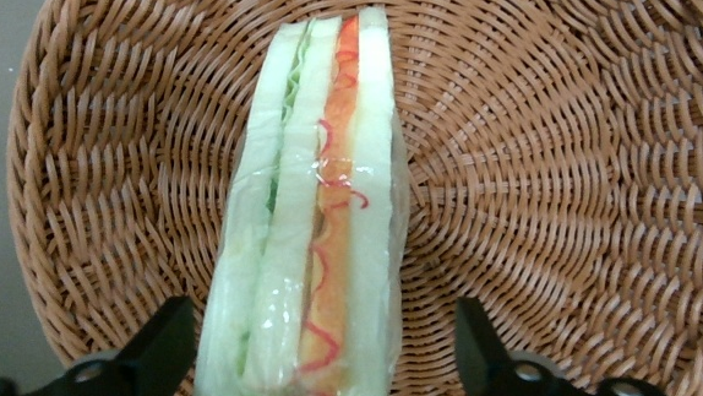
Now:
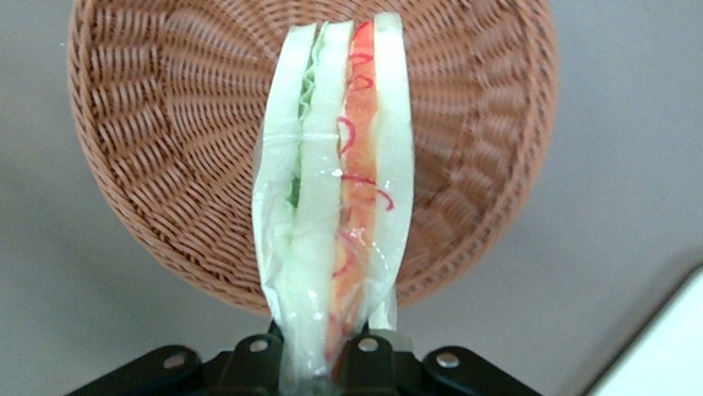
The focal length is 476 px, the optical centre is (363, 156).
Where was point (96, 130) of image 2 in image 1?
[42, 220]
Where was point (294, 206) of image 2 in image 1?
moved
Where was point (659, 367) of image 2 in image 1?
out of view
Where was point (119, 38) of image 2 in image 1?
[102, 81]
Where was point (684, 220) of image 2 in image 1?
out of view
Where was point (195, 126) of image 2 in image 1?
[197, 218]
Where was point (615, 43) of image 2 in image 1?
out of view
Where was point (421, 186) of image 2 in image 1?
[514, 343]
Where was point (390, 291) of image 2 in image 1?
moved
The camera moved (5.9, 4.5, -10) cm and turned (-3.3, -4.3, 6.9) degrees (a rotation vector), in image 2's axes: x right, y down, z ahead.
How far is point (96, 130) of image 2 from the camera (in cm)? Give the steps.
Same point in image 1: (42, 220)
Lens distortion: small
Corrected for the turn = (42, 220) rotated by (3.3, 4.3, -6.9) degrees = (101, 224)
Disparity in y = 224 - 130 = 94 px
Pixels from centre = 224 - 156 = 68 px
Depth = (focal length * move down - pixels from centre * move ahead) / disparity = (476 * 4.5 - 68 * (-10)) / 94 = (2142 - (-680)) / 94 = 2822 / 94 = 30.0 cm
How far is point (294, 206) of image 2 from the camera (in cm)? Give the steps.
Same point in image 1: it moved, so can't triangulate
Depth ≈ 14.7 cm
